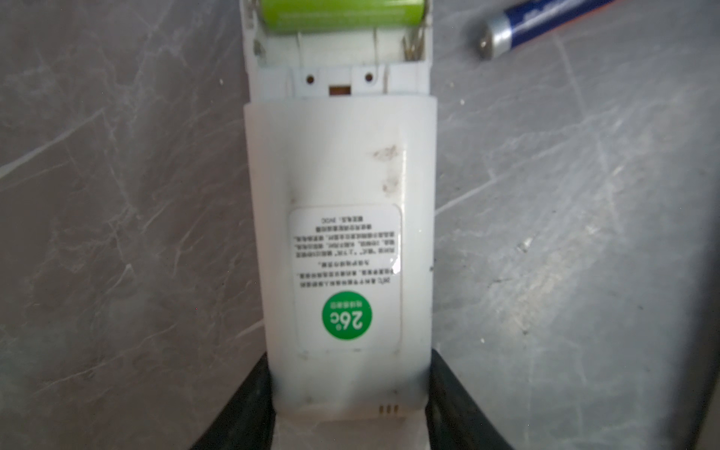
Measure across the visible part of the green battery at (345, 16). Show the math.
True size ≈ 4.4 cm
Endpoints: (262, 16), (423, 16)
Apparent size = 423 - 262 = 161 px
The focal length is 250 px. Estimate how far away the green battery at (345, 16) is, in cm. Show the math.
Depth = focal length · true size / apparent size = 250 · 4.4 / 161 = 6.8 cm
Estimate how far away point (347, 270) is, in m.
0.07
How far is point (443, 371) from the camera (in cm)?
8.1
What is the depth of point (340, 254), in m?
0.07
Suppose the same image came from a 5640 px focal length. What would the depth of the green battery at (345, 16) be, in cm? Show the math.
Depth = focal length · true size / apparent size = 5640 · 4.4 / 161 = 154.1 cm
